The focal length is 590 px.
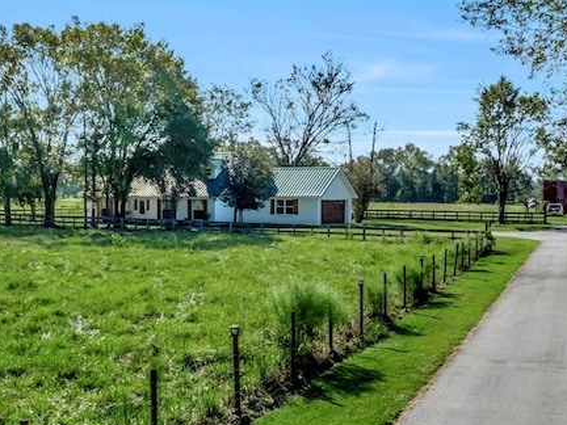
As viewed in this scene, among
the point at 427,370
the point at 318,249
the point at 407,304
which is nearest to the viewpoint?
the point at 427,370

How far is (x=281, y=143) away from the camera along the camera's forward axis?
64459 mm

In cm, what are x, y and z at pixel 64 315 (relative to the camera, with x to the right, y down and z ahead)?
(-479, 225, 1262)

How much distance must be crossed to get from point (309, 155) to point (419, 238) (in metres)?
34.2

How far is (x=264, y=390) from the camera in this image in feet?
27.5

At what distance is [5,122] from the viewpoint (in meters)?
43.1

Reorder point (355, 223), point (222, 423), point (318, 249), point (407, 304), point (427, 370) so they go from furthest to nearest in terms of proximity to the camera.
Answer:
point (355, 223), point (318, 249), point (407, 304), point (427, 370), point (222, 423)

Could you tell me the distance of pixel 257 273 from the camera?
63.6 feet

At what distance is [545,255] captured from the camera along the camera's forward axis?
29.7 metres

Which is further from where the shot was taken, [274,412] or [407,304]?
[407,304]

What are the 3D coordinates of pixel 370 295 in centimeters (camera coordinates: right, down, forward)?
(201, 193, 1375)

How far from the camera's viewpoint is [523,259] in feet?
90.8

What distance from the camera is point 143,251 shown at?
25206 millimetres

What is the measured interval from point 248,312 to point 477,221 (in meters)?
46.8

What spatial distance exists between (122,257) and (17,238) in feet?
39.5

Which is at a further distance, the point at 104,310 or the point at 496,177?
the point at 496,177

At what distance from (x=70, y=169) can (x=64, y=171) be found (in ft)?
1.40

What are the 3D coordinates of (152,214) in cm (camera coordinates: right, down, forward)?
(-1165, 18, 5234)

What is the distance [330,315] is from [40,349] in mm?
5172

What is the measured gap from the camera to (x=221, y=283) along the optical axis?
17.0 meters

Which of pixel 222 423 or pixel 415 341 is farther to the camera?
pixel 415 341

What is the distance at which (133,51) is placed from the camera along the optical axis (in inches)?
1664

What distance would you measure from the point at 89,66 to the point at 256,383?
37.7 metres
